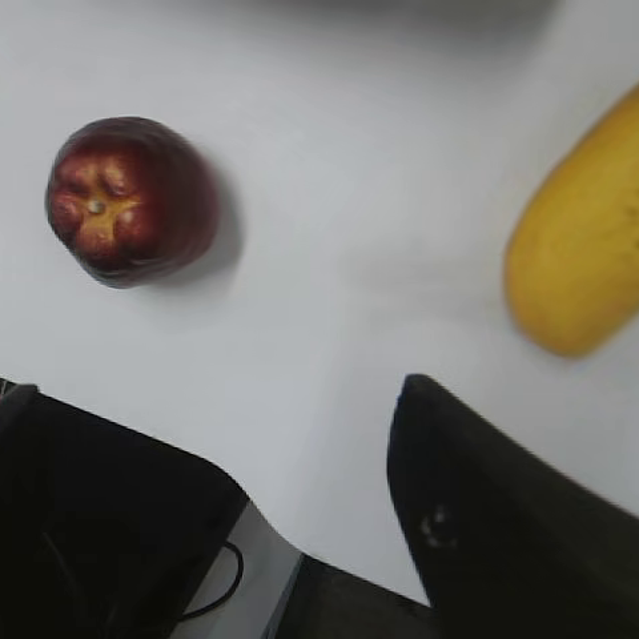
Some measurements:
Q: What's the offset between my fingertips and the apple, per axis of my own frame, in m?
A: left: 0.031 meters; up: 0.002 meters; forward: 0.139 meters
